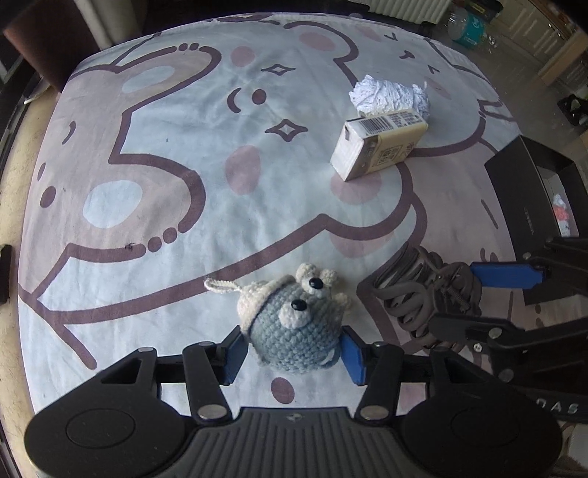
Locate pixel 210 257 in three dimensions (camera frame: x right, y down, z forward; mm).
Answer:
(-60, -8, 193)

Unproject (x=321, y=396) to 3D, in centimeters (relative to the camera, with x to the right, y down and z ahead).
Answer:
(2.1, 9.2, 18.0)

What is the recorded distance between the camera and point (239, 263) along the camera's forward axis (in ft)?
0.636

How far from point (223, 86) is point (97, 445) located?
0.299 meters

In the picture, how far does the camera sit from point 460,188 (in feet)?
0.783

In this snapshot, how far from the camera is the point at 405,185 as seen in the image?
228 mm

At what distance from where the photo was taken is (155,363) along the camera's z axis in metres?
0.082

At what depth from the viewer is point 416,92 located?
0.209 meters

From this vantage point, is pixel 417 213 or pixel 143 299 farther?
pixel 417 213

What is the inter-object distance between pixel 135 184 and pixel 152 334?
0.414ft

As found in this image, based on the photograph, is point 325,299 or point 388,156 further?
point 388,156

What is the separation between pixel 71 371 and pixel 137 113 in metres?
0.253

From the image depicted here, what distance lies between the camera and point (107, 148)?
8.08 inches

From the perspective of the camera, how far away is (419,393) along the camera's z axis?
0.183m

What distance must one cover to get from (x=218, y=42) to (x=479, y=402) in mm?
403

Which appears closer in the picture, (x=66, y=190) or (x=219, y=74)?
(x=66, y=190)

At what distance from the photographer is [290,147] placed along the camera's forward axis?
0.220 meters
